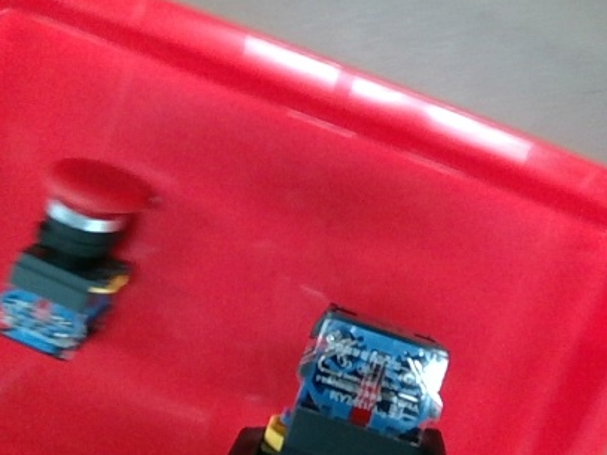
the red tray seen at [549, 264] → the red button seen at [369, 393] length	14.4 cm
which farther the red button seen at [369, 393] or the red tray seen at [549, 264]	The red tray
the spot at [24, 90] depth value	25.5 cm
the spot at [543, 146] to the spot at [85, 67] straight line	18.6 cm
the spot at [269, 257] camera distance	26.0 cm
